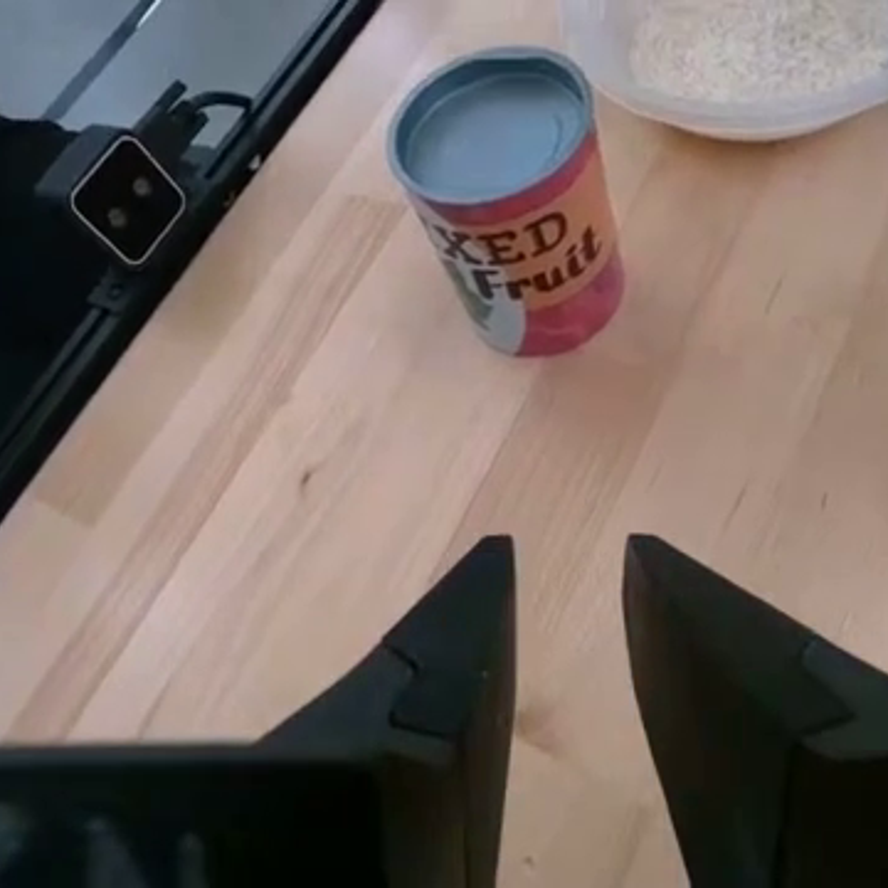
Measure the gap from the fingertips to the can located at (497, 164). 16 cm
